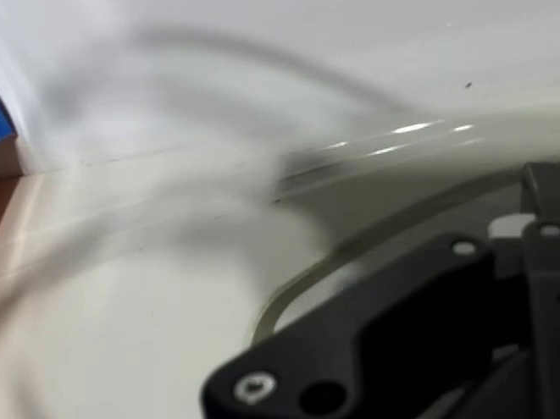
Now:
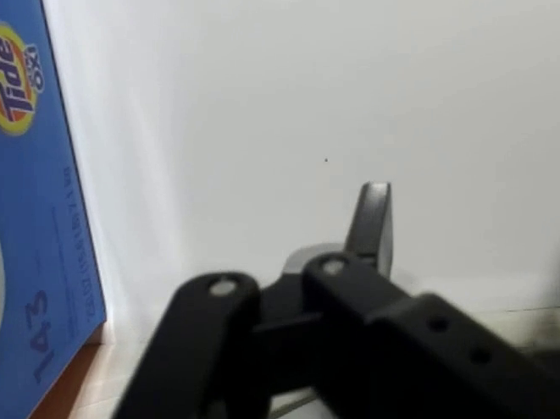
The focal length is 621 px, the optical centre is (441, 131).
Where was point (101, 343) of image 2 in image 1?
[22, 173]
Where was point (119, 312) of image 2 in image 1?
[34, 121]
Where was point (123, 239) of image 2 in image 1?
out of view
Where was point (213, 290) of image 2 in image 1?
on the gripper
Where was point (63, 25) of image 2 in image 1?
out of view
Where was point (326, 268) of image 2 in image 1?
on the gripper
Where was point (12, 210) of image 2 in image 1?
out of view
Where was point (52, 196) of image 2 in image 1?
out of view
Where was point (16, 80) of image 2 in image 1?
out of view
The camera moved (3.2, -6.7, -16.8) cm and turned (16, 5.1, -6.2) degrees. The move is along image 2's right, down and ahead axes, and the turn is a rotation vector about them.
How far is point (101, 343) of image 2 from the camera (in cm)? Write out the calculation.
Same point in image 1: (22, 173)
Lens distortion: small
Corrected for the turn = (22, 173) rotated by (-16, -5.1, 6.2) degrees = (-101, 309)
Disparity in x = -101 - 101 = -202 px
Pixels from centre = -101 - 441 = -542 px
Depth = (focal length * move right - pixels from centre * move ahead) / disparity = (621 * 3.2 - (-542) * (-16.8)) / (-202) = (1987.2 - 9105.6) / (-202) = -7118.4 / (-202) = 35.2 cm
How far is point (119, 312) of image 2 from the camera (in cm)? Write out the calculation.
Same point in image 1: (34, 121)
Lens distortion: small
Corrected for the turn = (34, 121) rotated by (-16, -5.1, 6.2) degrees = (-68, 251)
Disparity in x = -68 - 119 = -187 px
Pixels from centre = -68 - 441 = -509 px
Depth = (focal length * move right - pixels from centre * move ahead) / disparity = (621 * 3.2 - (-509) * (-16.8)) / (-187) = (1987.2 - 8551.2) / (-187) = -6564 / (-187) = 35.1 cm
